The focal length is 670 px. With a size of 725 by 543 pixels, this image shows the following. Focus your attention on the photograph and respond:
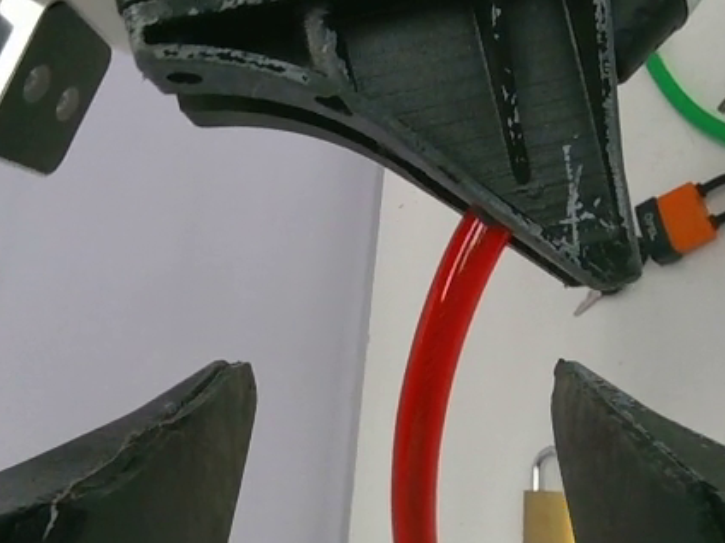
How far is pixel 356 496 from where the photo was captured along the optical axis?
0.660 meters

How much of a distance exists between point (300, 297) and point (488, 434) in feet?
0.830

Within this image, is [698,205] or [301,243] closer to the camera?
[698,205]

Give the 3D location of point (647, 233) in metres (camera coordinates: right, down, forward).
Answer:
(0.194, -0.026, 0.446)

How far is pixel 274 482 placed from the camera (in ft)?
2.133

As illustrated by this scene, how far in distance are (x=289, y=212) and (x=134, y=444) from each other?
2.041ft

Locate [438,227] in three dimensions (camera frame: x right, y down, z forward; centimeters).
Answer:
(7.5, -4.2, 65.7)

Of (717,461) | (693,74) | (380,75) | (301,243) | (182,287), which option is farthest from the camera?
(301,243)

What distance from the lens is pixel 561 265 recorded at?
158 mm

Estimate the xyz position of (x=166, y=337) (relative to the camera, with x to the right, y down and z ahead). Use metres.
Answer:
(-0.176, 0.060, 0.612)

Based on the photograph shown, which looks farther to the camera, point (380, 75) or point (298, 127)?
point (298, 127)

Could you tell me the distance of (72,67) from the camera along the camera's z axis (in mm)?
175

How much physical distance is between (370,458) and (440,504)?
0.353 ft

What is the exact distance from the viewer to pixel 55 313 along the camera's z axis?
0.560 meters

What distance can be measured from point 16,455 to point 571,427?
51.5 cm

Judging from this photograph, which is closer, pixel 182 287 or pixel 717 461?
pixel 717 461

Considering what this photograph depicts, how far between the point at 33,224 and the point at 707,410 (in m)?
0.524

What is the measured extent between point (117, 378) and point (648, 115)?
0.480 meters

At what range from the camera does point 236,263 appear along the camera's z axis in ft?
2.178

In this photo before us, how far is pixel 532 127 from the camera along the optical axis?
154 millimetres

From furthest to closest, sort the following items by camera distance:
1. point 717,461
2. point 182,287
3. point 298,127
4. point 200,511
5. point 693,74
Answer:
point 182,287
point 693,74
point 298,127
point 200,511
point 717,461

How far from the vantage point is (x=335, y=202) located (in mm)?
749

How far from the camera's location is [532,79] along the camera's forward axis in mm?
153
